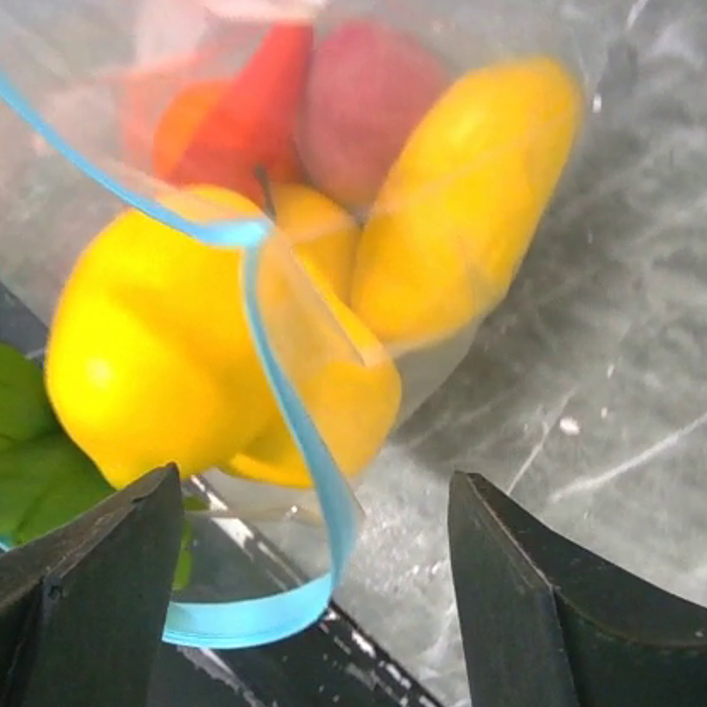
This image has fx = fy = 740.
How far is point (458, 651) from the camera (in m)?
0.330
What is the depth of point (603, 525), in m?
0.310
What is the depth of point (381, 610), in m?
0.346
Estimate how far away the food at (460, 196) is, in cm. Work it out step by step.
Physical size ≈ 5.7 cm
Endpoints: (393, 165), (533, 230)
Apparent size = √((533 - 393)² + (230 - 165)²) = 154 px
Distance from the camera = focal length × physical size / apparent size = 740 × 5.7 / 154 = 27.4 cm
